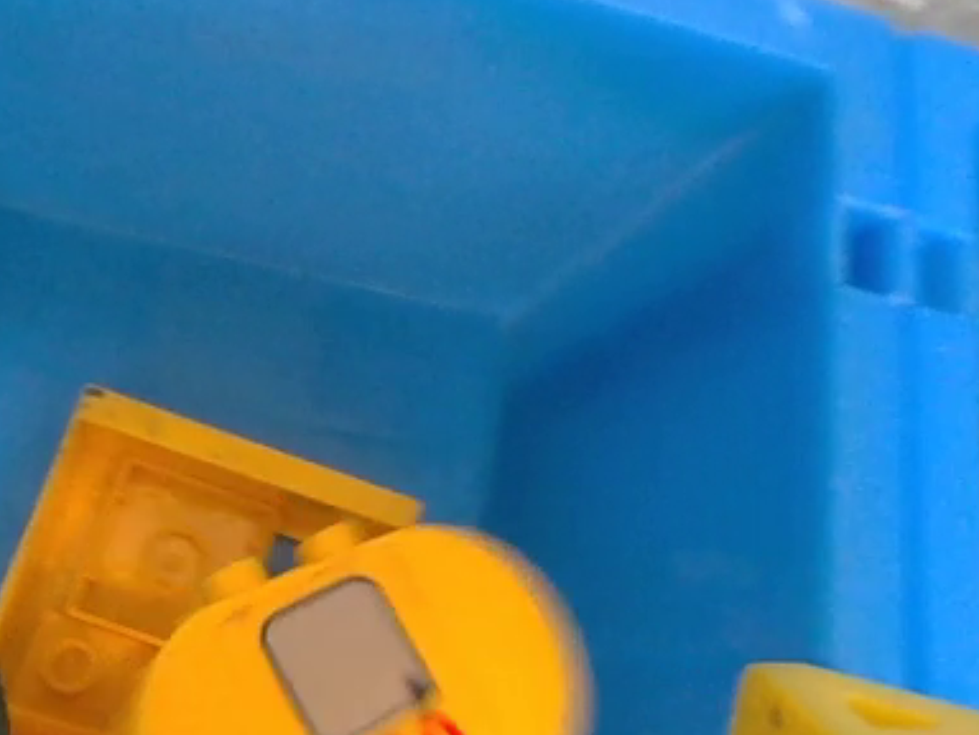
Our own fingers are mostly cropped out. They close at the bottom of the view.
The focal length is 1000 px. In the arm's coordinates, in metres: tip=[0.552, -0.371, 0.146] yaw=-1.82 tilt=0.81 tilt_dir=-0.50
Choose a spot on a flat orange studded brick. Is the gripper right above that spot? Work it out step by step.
Flat orange studded brick: pixel (159, 575)
Going straight down, the gripper lands at: (218, 702)
Error right in the image ≈ -0.014 m
Error up in the image ≈ 0.021 m
Image right, in the arm's axes = (cos(yaw), sin(yaw)) = (cos(-1.82), sin(-1.82)) = (-0.247, -0.969)
Image up, in the arm's axes = (-sin(yaw), cos(yaw)) = (0.969, -0.247)
Move = error right * image right + error up * image up = -0.014 * (-0.247, -0.969) + 0.021 * (0.969, -0.247) = (0.024, 0.008) m
Goal = tip + move = (0.552, -0.371) + (0.024, 0.008) = (0.576, -0.363) m
Length of the move = sqrt(0.024^2 + 0.008^2) = 0.025 m
Lined up (within 0.02 m)? 0.025 >= 0.02, so no
